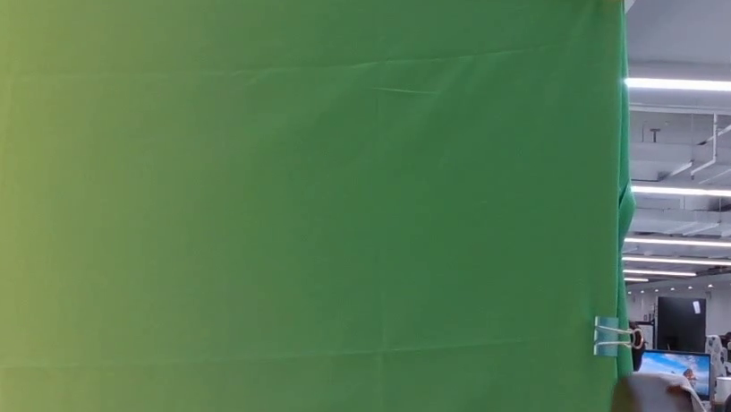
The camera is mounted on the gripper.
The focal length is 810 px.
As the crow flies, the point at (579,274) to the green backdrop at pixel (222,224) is 283 millimeters.
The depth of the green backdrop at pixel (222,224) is 649 millimeters.
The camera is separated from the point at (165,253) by 652 millimeters.
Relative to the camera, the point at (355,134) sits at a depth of 644 millimeters.
